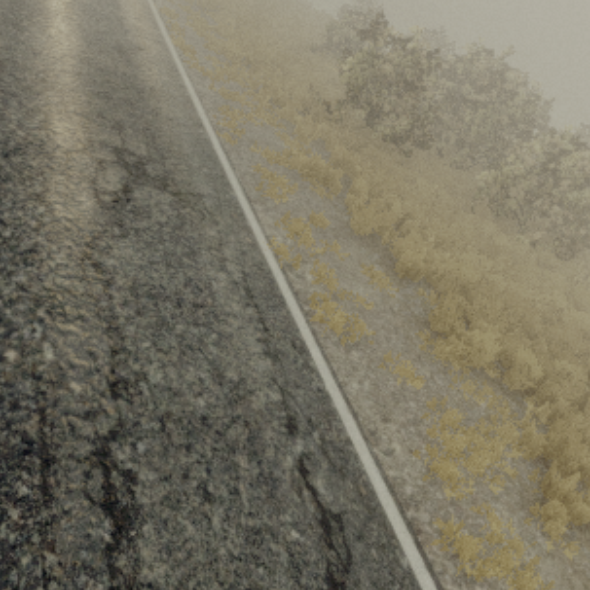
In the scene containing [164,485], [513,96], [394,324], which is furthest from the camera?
[513,96]

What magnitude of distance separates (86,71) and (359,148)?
22.2 feet

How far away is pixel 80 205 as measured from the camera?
23.9ft

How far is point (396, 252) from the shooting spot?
10.8m

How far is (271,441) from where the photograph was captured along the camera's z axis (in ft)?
19.1

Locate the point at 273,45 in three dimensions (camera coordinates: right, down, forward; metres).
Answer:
(-0.70, -8.30, 19.72)

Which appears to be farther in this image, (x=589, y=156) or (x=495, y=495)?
(x=589, y=156)

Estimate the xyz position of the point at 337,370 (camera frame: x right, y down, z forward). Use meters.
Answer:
(0.52, 0.81, 7.36)

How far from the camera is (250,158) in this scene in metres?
11.5

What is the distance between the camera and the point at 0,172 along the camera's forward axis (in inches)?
280

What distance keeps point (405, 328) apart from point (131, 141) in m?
4.87

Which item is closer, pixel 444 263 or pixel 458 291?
pixel 458 291

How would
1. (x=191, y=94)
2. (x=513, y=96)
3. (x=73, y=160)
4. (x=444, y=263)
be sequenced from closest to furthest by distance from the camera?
(x=73, y=160) → (x=444, y=263) → (x=191, y=94) → (x=513, y=96)

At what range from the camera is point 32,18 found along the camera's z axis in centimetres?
1145

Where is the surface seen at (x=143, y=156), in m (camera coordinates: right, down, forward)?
(-2.17, -2.05, 9.04)

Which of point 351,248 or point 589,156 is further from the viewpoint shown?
point 589,156

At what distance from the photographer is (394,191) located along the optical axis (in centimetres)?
1295

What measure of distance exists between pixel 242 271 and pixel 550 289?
738 centimetres

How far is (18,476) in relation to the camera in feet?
14.8

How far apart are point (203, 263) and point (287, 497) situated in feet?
10.2

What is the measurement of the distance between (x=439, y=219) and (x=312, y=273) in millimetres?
5413
